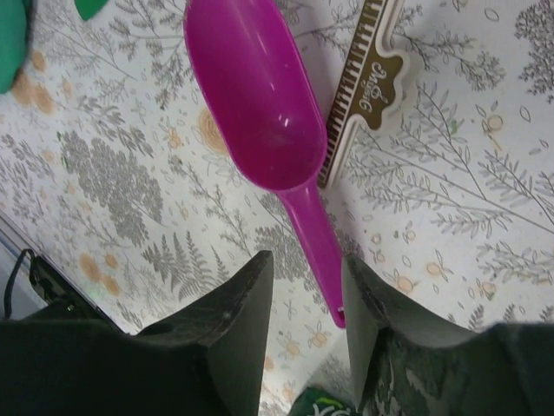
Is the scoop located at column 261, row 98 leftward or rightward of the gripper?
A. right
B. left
B
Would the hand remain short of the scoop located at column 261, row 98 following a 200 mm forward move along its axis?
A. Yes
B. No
B
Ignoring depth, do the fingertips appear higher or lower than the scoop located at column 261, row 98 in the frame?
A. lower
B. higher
A
